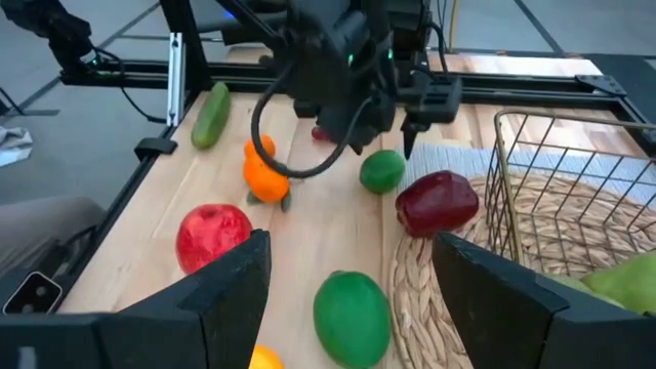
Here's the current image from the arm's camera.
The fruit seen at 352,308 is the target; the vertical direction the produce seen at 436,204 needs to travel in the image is down.
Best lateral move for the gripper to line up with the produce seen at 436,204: right.
